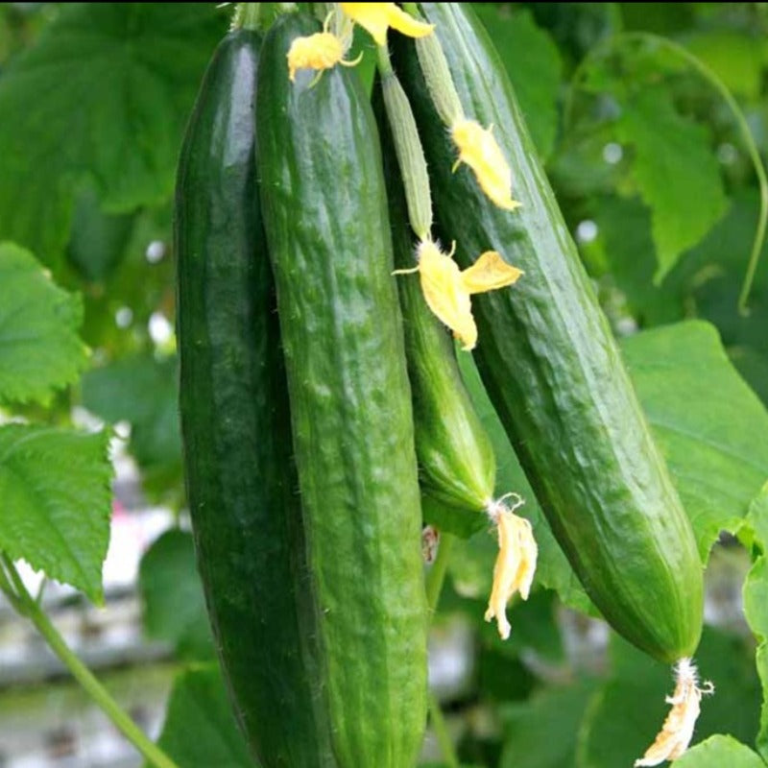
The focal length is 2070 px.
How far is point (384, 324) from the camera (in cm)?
79.6
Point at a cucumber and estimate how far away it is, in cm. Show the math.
Position in the image: (435, 371)
Opposite edges: (377, 79), (469, 528)
Span in pixels = sqrt((469 - 377)**2 + (528 - 79)**2) = 458 px
Actual span ~ 18.1 cm
Depth = focal length * actual span / span in pixels = 2070 * 18.1 / 458 = 81.8 cm
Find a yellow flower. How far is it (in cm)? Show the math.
Position in the image: (511, 564)
Opposite edges: (503, 639), (520, 502)
Span in pixels = sqrt((520 - 503)**2 + (639 - 502)**2) = 138 px
Actual span ~ 5.3 cm
Depth = focal length * actual span / span in pixels = 2070 * 5.3 / 138 = 79.5 cm
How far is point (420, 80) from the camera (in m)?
0.831
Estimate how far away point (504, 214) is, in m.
0.818
